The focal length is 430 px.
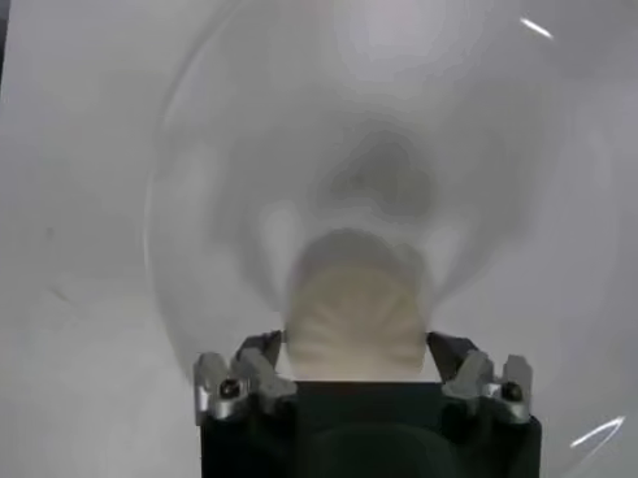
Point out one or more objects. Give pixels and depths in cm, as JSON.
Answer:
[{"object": "plate", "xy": [564, 156], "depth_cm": 25.1}, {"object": "baozi", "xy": [357, 305], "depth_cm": 24.0}]

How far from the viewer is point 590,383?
262 millimetres

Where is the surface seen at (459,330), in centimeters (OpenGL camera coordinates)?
(8.6, -5.6, -26.0)

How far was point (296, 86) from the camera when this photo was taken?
237 mm

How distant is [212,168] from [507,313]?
194mm

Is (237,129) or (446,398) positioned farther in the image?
(237,129)

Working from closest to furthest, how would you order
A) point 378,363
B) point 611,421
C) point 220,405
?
point 220,405, point 378,363, point 611,421

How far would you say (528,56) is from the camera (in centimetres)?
24.1

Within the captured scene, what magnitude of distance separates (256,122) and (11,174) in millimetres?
141

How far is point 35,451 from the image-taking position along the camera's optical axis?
25.6cm

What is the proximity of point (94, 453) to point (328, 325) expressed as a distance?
0.161 meters

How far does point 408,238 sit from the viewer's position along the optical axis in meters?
0.254

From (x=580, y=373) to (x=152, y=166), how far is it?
0.280 meters

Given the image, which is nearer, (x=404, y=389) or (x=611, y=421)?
(x=404, y=389)

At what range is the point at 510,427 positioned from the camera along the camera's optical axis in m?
0.143

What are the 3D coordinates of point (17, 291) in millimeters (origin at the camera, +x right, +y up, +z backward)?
(-171, -30, -250)

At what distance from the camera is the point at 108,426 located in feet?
0.842

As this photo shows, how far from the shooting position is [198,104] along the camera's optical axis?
225 millimetres
